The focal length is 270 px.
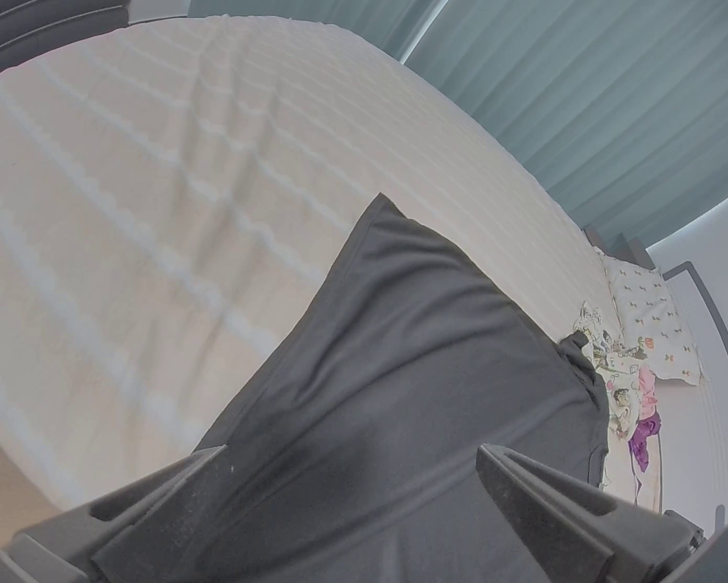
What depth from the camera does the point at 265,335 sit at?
0.186 meters

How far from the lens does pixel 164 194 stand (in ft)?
0.641

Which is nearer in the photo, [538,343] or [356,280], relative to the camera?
[356,280]

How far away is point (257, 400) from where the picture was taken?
154 millimetres

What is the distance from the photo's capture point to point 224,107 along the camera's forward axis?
0.284 meters

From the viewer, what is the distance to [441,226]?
0.386 meters

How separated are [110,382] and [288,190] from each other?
0.230 metres

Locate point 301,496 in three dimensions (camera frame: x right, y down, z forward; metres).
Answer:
(-0.038, 0.126, 0.138)

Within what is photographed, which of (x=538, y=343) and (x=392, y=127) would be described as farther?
(x=392, y=127)

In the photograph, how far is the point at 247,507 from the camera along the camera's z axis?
0.119 meters

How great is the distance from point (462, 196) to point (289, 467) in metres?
0.501

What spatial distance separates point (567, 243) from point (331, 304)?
3.264 ft

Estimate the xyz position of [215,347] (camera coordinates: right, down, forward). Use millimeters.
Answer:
(-99, 36, 163)

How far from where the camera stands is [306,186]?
11.18 inches

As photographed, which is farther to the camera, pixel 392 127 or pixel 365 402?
pixel 392 127

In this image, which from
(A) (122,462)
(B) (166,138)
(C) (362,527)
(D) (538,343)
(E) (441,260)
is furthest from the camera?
(D) (538,343)

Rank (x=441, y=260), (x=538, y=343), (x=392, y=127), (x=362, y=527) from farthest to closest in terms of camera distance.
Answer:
(x=392, y=127) > (x=538, y=343) > (x=441, y=260) > (x=362, y=527)

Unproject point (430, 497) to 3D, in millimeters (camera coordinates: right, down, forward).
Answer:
(56, 164, 180)

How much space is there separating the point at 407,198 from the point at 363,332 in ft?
0.757

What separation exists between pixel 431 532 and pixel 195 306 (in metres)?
0.251

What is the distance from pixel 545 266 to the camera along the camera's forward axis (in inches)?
22.50

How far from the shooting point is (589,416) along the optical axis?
1.249ft

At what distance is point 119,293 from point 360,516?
226mm
